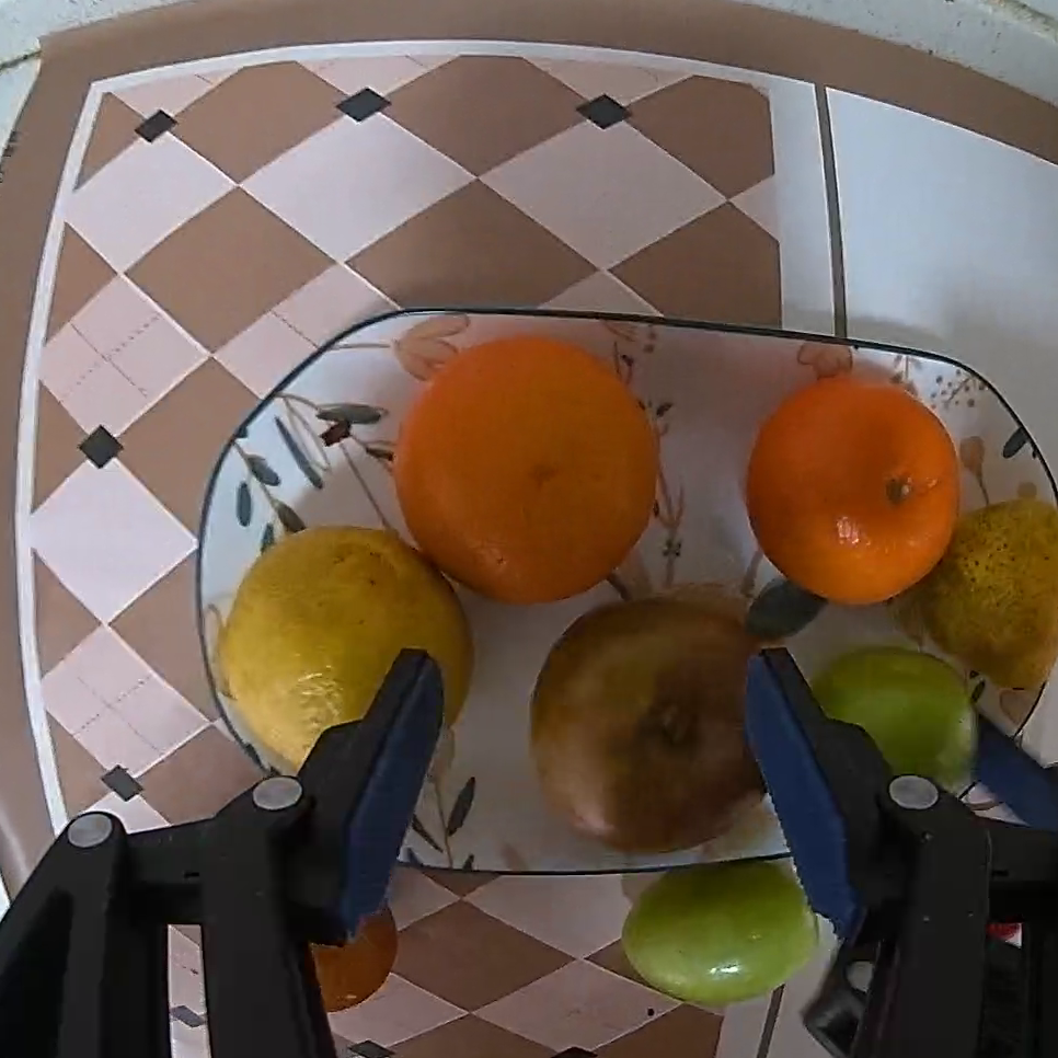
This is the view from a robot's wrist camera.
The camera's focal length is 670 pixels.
To pick up the orange at (x=527, y=456), how wide is it across? A rough figure will do. Answer: About 6 cm
